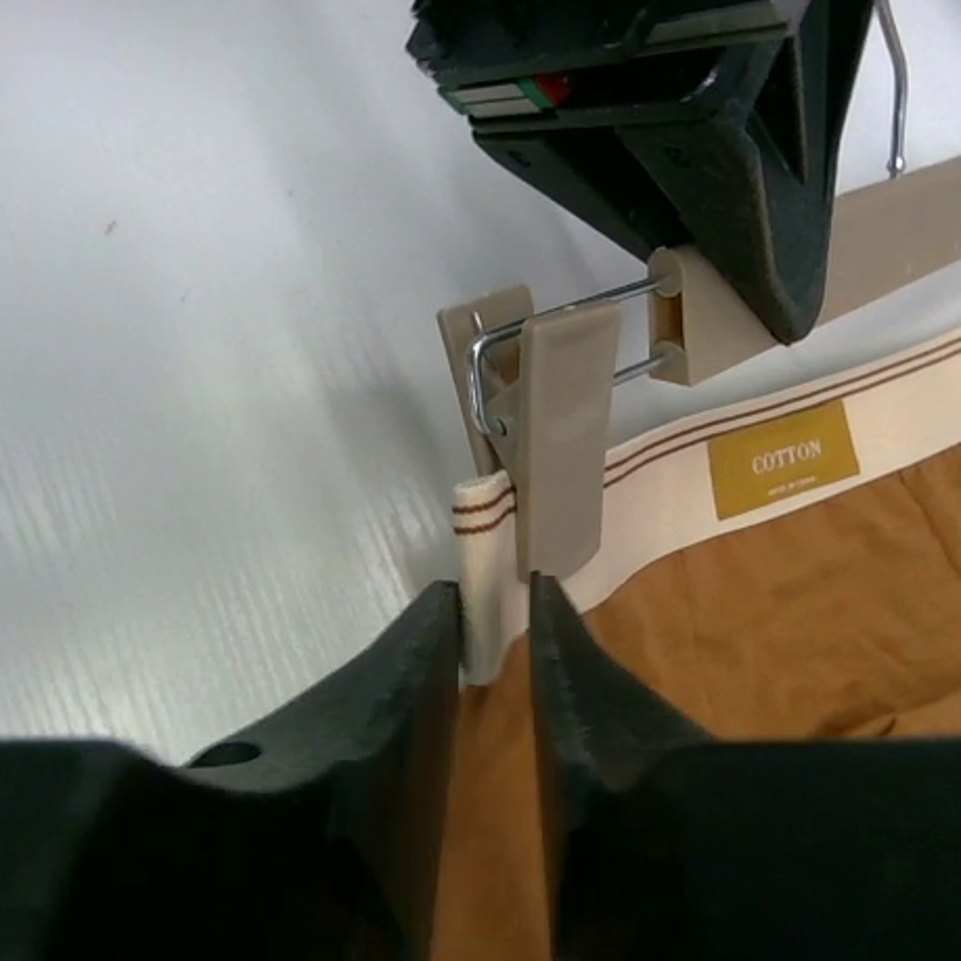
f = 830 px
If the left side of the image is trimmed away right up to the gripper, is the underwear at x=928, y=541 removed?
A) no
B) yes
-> A
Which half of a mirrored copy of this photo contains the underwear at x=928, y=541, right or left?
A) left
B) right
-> A
